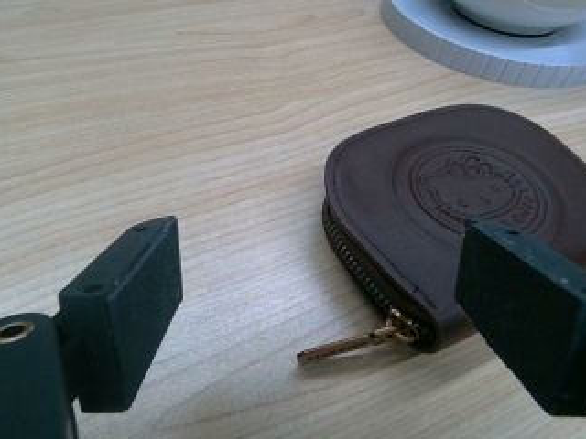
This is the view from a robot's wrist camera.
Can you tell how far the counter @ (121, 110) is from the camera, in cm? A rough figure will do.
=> 20 cm
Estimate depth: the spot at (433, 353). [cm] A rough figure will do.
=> 13 cm
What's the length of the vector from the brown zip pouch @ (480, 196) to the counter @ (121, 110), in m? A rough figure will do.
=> 0.17 m
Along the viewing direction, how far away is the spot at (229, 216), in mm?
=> 166 mm
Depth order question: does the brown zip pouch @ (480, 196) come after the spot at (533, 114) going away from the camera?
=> no
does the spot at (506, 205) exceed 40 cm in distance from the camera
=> no
